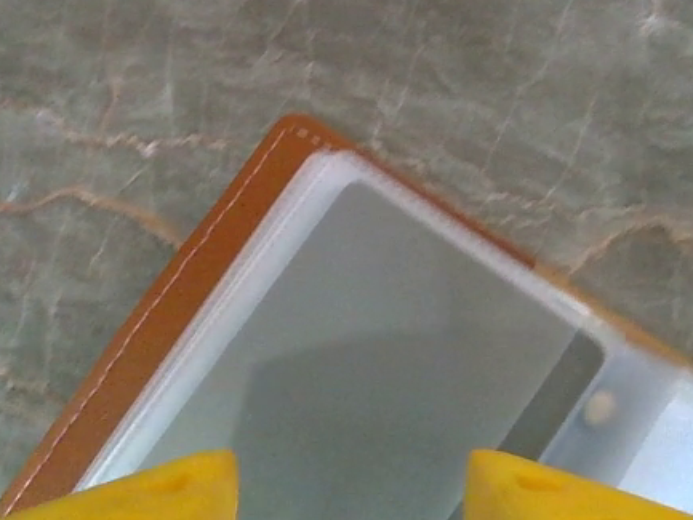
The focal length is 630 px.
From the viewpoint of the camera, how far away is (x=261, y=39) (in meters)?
0.14

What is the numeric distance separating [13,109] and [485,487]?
0.13 metres

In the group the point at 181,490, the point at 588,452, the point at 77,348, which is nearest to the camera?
the point at 181,490

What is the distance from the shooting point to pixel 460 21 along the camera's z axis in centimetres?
13.1

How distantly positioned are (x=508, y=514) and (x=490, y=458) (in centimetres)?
1.4

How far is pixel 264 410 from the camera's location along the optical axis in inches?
4.78

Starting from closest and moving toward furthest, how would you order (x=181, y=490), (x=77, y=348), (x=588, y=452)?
(x=181, y=490), (x=588, y=452), (x=77, y=348)

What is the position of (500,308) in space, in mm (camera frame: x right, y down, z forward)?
(29, 9, 119)

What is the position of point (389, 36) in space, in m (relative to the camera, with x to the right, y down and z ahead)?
(0.009, -0.048, 0.133)

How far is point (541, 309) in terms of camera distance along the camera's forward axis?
11.8cm

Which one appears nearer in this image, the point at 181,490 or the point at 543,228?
the point at 181,490

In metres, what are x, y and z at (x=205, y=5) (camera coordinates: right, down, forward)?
(-0.032, -0.058, 0.141)

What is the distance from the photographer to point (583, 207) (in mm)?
120

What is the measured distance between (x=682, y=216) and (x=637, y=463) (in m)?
0.05

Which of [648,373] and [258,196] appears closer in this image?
[648,373]

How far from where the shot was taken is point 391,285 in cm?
12.3

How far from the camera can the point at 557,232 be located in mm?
120

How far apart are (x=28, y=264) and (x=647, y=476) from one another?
12.7 cm

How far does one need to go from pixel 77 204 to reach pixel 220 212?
0.107 feet

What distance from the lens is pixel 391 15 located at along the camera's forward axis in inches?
5.26

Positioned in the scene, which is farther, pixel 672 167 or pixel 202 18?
pixel 202 18

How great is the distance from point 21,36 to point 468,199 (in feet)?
0.36

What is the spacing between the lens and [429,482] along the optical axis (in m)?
0.11
